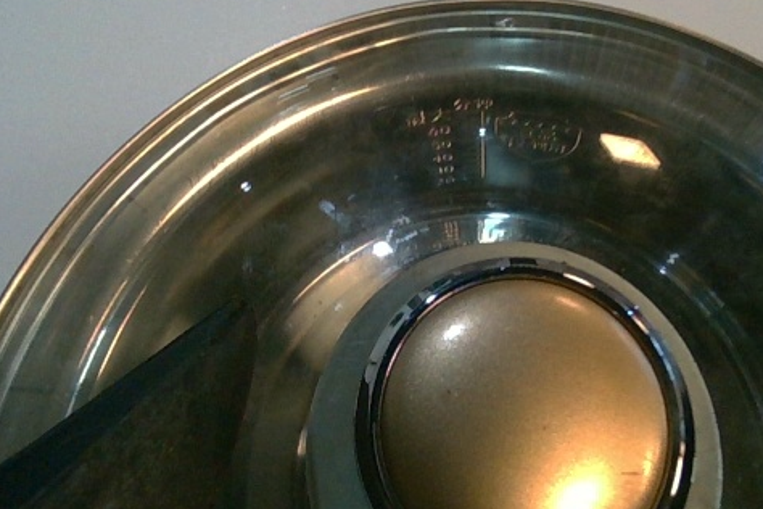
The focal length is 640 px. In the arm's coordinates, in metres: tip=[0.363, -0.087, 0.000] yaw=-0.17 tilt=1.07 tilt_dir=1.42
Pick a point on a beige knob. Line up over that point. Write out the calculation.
Beige knob: pixel (525, 432)
Where the gripper would land: (515, 326)
Offset right in the picture ≈ 0.000 m
Offset up in the picture ≈ -0.017 m
Picture right, in the arm's axes = (cos(yaw), sin(yaw)) = (cos(-0.17), sin(-0.17)) = (0.986, -0.169)
Picture up, in the arm's axes = (-sin(yaw), cos(yaw)) = (0.169, 0.986)
Move = offset right · picture right + offset up · picture up = 0.000 · (0.986, -0.169) + (-0.017) · (0.169, 0.986) = (-0.003, -0.017) m
Goal = tip + move = (0.363, -0.087) + (-0.003, -0.017) = (0.360, -0.104) m
Length of the move = √((-0.003)² + (-0.017)²) = 0.017 m
Lined up before the move (within 0.02 m)? 0.017 < 0.02, so yes
